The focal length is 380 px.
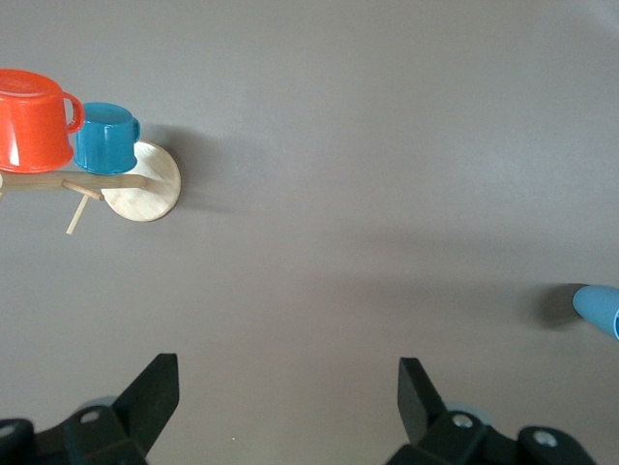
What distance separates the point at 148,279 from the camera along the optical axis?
2.100 ft

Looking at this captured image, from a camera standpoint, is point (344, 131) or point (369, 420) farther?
point (369, 420)

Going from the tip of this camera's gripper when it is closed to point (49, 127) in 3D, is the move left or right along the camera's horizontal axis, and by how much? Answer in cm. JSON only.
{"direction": "left", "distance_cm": 23.0}

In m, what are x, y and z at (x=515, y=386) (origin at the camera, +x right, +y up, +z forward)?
(0.357, -0.263, 0.655)

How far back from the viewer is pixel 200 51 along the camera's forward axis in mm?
587

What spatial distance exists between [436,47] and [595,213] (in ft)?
1.23

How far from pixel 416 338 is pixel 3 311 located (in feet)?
2.37

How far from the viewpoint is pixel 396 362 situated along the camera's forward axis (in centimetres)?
65.3

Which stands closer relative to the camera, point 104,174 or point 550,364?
point 104,174

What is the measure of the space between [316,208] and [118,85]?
37.5 centimetres

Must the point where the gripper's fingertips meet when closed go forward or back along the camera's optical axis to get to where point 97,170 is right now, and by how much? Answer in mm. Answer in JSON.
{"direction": "forward", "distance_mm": 309}

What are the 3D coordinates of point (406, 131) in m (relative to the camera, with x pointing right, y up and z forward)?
(0.151, 0.168, 0.599)

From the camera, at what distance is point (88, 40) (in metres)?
0.59

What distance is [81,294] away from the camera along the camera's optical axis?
64.6 cm

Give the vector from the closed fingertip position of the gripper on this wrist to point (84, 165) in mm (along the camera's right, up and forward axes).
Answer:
(-277, 152, 304)

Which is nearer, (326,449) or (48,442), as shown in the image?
(48,442)

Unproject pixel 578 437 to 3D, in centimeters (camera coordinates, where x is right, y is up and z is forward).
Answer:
(47.5, -35.8, 66.4)

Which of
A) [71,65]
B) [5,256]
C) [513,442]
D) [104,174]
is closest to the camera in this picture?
[513,442]

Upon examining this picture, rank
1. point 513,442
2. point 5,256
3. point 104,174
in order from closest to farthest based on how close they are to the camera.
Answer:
point 513,442
point 104,174
point 5,256

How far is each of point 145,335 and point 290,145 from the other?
1.357 ft

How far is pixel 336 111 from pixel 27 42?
501mm

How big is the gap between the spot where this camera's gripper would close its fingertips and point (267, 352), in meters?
0.51

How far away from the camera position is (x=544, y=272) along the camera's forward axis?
24.66 inches

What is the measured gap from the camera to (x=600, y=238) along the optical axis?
616 mm

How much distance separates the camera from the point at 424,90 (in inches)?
23.20

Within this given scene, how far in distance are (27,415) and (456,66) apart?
3.136ft

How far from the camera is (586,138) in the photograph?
1.950ft
